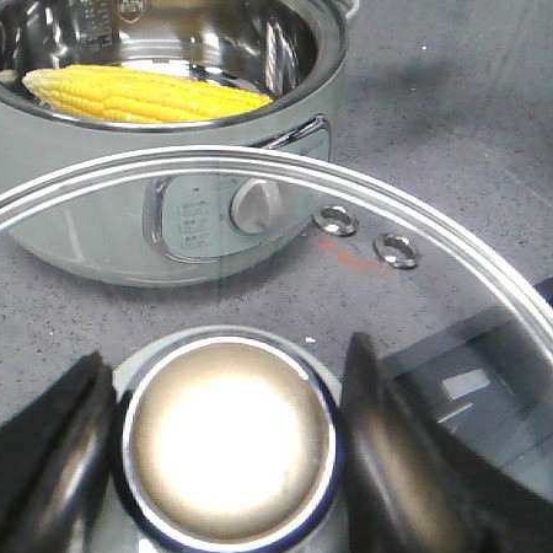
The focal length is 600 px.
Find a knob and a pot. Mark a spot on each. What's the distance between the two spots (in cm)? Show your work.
Knob: pixel (257, 209), depth: about 33.3 cm
Pot: pixel (148, 232), depth: about 33.4 cm
Gap in the image plane: about 6.2 cm
Depth gap = 33.4 - 33.3 = 0.1 cm
Straight-line distance = sqrt(gap in the image plane^2 + depth gap^2) = sqrt(6.2^2 + 0.1^2) = 6.2 cm
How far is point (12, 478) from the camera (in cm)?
7.5
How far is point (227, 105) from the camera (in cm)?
38.2
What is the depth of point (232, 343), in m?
0.12
